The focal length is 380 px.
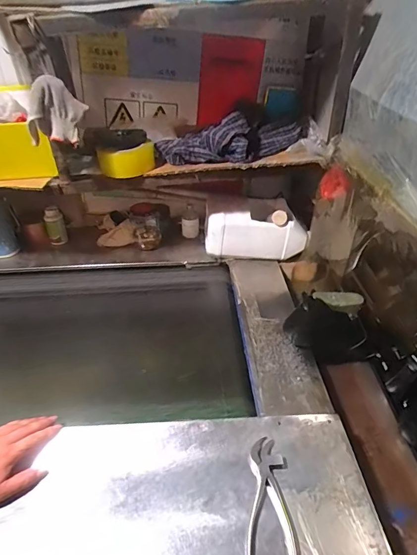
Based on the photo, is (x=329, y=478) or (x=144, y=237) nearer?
(x=329, y=478)

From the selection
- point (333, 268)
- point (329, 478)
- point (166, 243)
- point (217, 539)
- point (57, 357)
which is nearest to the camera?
point (217, 539)

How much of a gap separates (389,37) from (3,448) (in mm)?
911

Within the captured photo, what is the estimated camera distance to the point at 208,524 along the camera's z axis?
0.511m

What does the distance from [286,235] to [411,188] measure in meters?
0.415

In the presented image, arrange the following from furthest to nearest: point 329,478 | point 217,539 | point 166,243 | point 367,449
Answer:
point 166,243 > point 367,449 > point 329,478 > point 217,539

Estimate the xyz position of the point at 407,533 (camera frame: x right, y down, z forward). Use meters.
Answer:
(0.296, 0.383, 0.563)

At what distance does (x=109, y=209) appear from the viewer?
3.690 ft

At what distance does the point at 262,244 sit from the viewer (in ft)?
3.269

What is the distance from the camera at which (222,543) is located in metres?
0.491

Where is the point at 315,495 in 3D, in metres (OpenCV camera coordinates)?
(0.152, 0.310, 0.537)

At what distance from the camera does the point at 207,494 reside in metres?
0.540

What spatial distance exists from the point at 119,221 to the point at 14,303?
0.356 meters

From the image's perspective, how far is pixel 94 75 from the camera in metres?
0.852

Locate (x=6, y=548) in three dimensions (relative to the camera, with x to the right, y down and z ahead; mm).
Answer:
(-264, 354, 493)

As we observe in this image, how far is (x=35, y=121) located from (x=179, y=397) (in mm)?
568

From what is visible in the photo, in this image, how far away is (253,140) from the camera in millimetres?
932

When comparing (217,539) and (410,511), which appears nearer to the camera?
(217,539)

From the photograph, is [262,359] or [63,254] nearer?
[262,359]

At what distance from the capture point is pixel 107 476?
0.558 m

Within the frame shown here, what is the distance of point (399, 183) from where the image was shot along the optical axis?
24.12 inches

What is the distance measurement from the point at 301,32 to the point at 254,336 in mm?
708

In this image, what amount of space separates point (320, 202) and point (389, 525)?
672 mm
